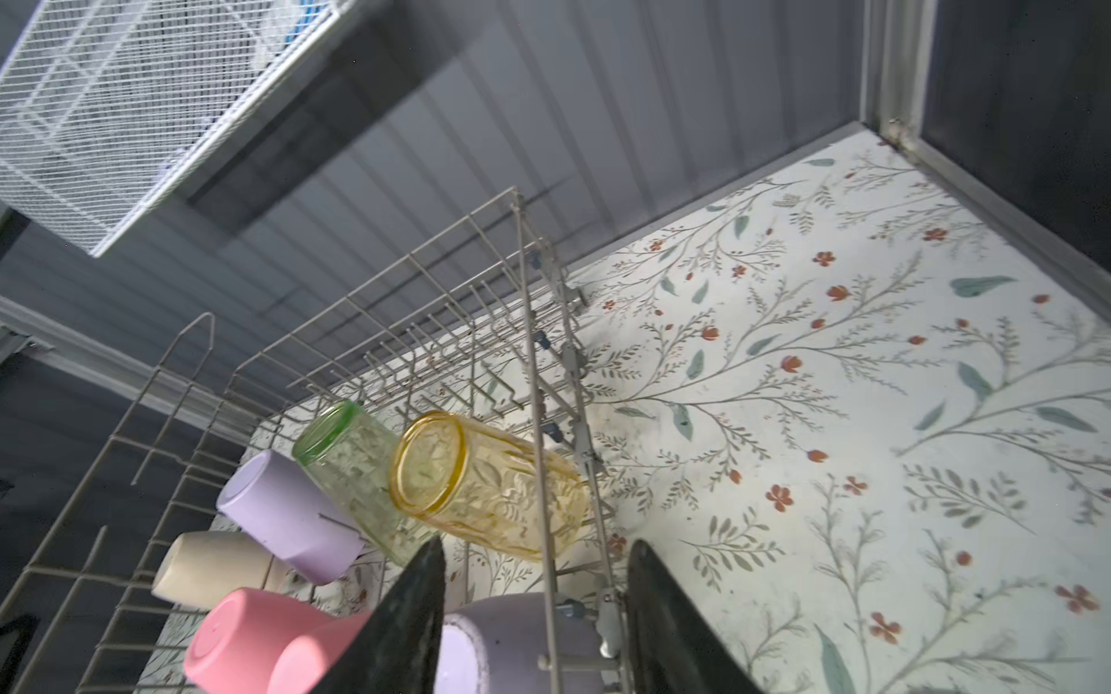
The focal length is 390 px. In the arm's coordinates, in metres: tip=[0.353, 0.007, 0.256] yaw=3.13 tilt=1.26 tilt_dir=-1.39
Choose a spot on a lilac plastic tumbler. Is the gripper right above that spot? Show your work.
Lilac plastic tumbler: pixel (272, 499)
Spot straight below the gripper: (728, 664)
Offset right in the image: about -0.338 m
Offset up in the image: about 0.111 m
Image right, in the arm's axes = (cos(yaw), sin(yaw)) = (cos(3.13), sin(3.13)) = (-1.000, 0.012)
Image up, in the arm's axes = (-sin(yaw), cos(yaw)) = (-0.012, -1.000)
Move = offset right * image right + offset up * image up = -0.338 * (-1.000, 0.012) + 0.111 * (-0.012, -1.000) = (0.337, -0.115) m
Target = tip + move = (0.353, 0.007) + (0.337, -0.115) = (0.690, -0.108) m
Length of the move = sqrt(0.337^2 + (-0.115)^2) = 0.356 m
Lined up (within 0.02 m)? 0.356 >= 0.02, so no
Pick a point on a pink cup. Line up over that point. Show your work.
Pink cup: pixel (241, 639)
Spot straight below the gripper: (728, 664)
Offset right in the image: about -0.328 m
Offset up in the image: about 0.014 m
Image right, in the arm's axes = (cos(yaw), sin(yaw)) = (cos(3.13), sin(3.13)) = (-1.000, 0.012)
Image up, in the arm's axes = (-sin(yaw), cos(yaw)) = (-0.012, -1.000)
Move = offset right * image right + offset up * image up = -0.328 * (-1.000, 0.012) + 0.014 * (-0.012, -1.000) = (0.328, -0.018) m
Target = tip + move = (0.353, 0.007) + (0.328, -0.018) = (0.681, -0.011) m
Length of the move = sqrt(0.328^2 + (-0.018)^2) = 0.328 m
Lined up before moving (within 0.02 m)? 0.328 >= 0.02, so no
